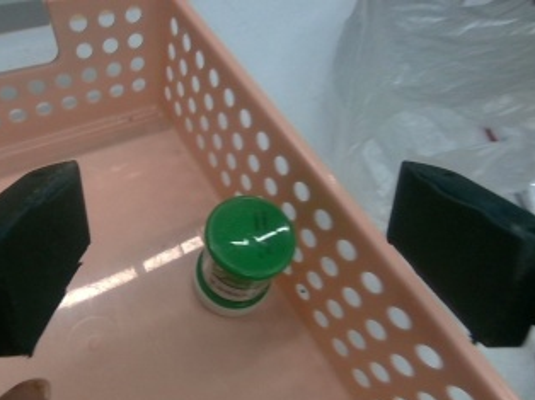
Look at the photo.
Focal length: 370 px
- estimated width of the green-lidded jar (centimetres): 3.3
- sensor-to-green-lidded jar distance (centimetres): 15.1
